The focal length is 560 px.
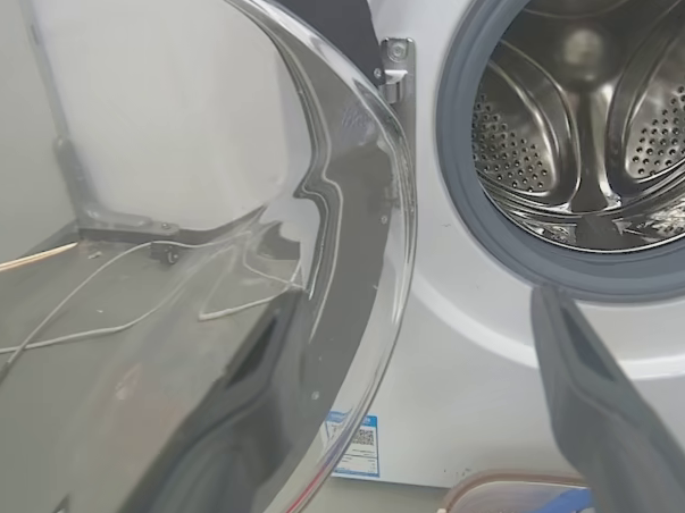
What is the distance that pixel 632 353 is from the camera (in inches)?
20.50

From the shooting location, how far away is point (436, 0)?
0.425 metres

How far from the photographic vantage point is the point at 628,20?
712 millimetres

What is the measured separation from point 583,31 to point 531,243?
395 mm

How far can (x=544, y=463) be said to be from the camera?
1.989ft

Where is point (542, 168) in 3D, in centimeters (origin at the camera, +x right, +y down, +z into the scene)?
(30.5, -13.7, 82.4)

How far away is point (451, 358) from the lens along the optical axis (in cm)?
56.2

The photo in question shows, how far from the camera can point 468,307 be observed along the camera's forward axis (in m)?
0.547

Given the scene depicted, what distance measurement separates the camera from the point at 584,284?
0.500 metres

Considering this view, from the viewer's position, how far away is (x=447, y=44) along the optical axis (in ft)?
1.437

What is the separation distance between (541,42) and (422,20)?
39.8cm

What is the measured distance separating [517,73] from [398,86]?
1.322 feet

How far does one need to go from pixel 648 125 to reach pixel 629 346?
0.421m

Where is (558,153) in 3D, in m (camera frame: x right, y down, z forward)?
(0.325, -0.158, 0.809)

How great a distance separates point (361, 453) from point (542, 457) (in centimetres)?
21.3

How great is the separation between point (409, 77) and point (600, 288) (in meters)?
0.264

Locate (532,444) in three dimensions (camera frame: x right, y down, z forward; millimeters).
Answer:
(210, 213, 596)

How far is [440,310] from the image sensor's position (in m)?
0.544
